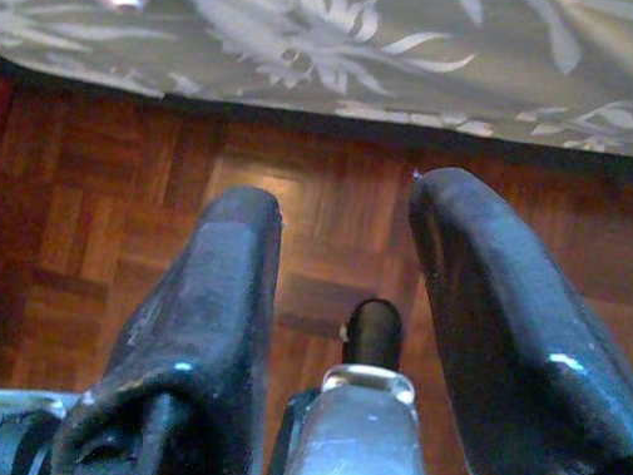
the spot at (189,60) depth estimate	45.4cm
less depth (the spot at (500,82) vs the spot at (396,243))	The spot at (500,82)
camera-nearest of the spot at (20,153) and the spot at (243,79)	The spot at (243,79)
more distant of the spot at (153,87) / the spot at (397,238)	The spot at (397,238)
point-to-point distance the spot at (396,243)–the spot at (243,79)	31.5cm
